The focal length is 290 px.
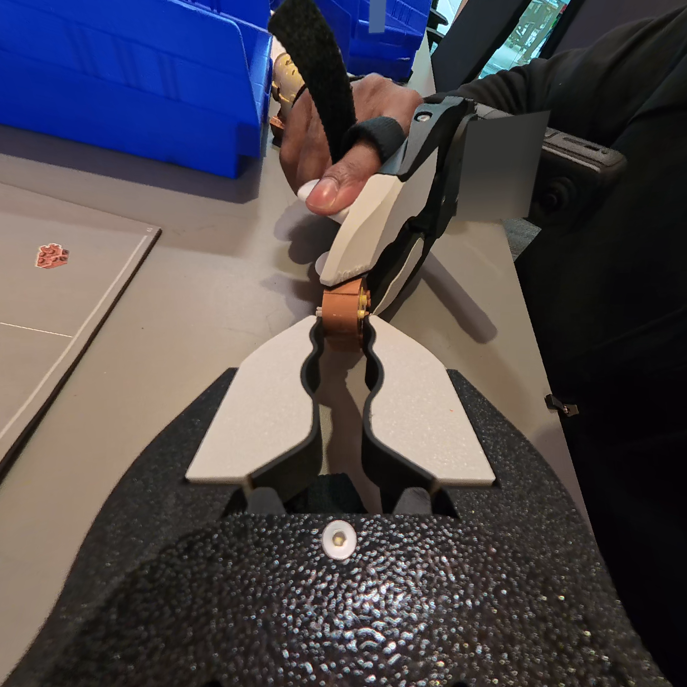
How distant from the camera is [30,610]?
0.104 metres

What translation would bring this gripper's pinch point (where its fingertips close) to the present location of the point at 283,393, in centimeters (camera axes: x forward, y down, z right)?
(-5.9, 2.5, -1.7)

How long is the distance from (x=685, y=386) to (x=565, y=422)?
76 millimetres

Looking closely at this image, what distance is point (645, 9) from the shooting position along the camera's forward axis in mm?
509

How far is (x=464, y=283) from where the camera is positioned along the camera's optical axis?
277 mm

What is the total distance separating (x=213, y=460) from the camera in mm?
66

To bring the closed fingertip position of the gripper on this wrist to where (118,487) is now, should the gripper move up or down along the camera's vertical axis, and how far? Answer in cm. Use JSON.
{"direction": "down", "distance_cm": 4.1}

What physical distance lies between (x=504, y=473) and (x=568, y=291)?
0.257 m

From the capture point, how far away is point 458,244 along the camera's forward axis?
0.308 metres

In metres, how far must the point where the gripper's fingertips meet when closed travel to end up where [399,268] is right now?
0.057

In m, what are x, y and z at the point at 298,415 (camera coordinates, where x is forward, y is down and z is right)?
(0.077, 0.019, -0.012)

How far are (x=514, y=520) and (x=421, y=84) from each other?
1023 mm

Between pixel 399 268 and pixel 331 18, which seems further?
pixel 331 18

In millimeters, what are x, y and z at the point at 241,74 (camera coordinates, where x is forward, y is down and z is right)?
(185, -172, -65)

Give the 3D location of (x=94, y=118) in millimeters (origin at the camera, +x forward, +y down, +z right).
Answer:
(206, -161, -178)

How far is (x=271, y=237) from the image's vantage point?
0.762 ft

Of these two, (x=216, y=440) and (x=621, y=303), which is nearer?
(x=216, y=440)

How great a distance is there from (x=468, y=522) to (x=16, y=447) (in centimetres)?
17.9

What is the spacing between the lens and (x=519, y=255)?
0.323 m

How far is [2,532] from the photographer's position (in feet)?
0.365

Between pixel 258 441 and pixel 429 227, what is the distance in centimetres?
17.5

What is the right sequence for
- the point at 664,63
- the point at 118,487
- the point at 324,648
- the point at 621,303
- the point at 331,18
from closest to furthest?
the point at 324,648 → the point at 118,487 → the point at 621,303 → the point at 664,63 → the point at 331,18

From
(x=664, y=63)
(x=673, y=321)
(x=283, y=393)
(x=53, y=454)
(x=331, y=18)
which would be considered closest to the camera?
(x=283, y=393)

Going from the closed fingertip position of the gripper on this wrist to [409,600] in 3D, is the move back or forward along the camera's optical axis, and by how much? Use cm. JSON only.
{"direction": "back", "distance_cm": 10.0}

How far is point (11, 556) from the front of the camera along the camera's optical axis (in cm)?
10.9

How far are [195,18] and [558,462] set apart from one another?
0.358 m

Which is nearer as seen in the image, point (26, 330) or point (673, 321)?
point (26, 330)
